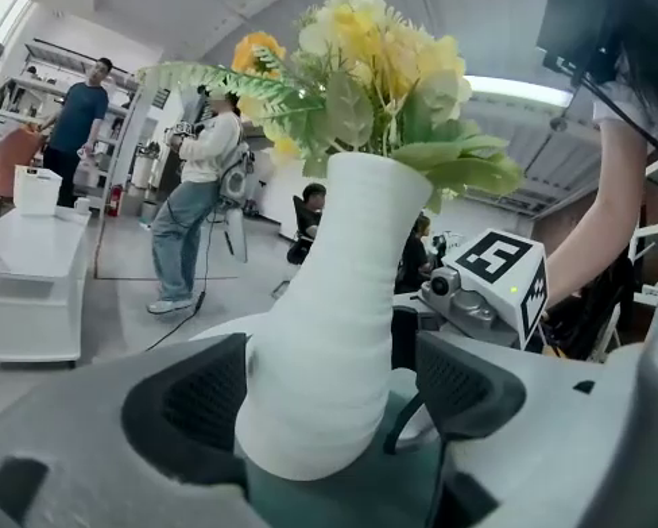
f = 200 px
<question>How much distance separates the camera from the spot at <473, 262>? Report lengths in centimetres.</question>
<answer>16.5 centimetres</answer>
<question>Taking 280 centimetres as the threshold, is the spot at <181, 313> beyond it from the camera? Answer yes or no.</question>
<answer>no</answer>
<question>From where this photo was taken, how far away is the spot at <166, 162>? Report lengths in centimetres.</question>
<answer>368.8 centimetres</answer>
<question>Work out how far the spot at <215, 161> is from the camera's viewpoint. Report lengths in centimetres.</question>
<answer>106.3 centimetres</answer>
